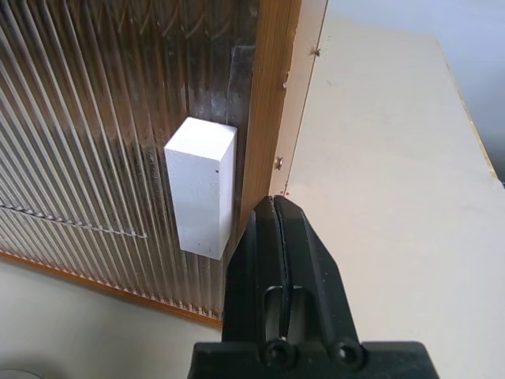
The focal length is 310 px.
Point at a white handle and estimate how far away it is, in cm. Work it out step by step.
Pixel: (199, 187)
Opposite edges: (169, 187), (233, 190)
Size in pixels = √((233 - 169)² + (190 - 187)²) = 64 px
Real size ≈ 2.0 cm
Depth = focal length × real size / size in pixels = 310 × 2.0 / 64 = 9.7 cm
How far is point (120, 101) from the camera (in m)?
0.10
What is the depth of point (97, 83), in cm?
9.2
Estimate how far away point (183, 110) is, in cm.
9.2
